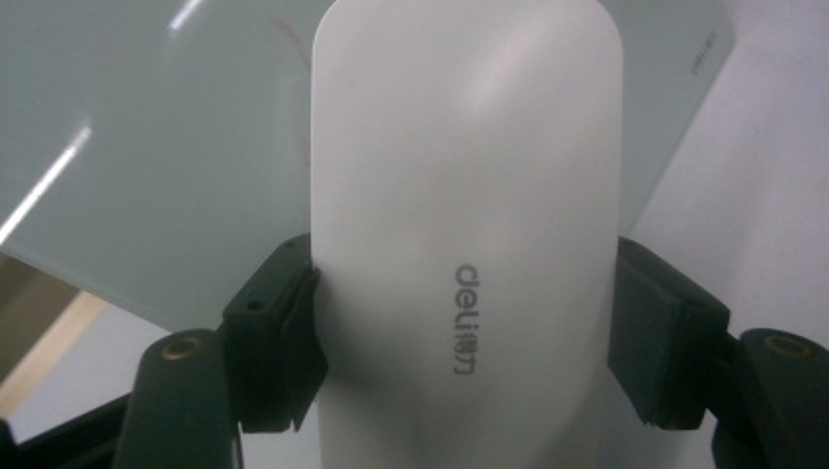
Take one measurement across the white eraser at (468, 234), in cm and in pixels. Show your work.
True size: about 6.0 cm
Opposite edges: (311, 234), (616, 234)
Size in pixels = 616 - 311 = 305 px
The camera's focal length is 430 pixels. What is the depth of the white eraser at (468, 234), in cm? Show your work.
Distance from the camera = focal length * true size / size in pixels = 430 * 6.0 / 305 = 8.5 cm
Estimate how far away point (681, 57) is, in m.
0.17
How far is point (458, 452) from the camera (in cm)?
8.8
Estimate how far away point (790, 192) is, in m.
0.15
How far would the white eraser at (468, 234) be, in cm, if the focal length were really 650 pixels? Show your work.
Distance from the camera = focal length * true size / size in pixels = 650 * 6.0 / 305 = 12.8 cm
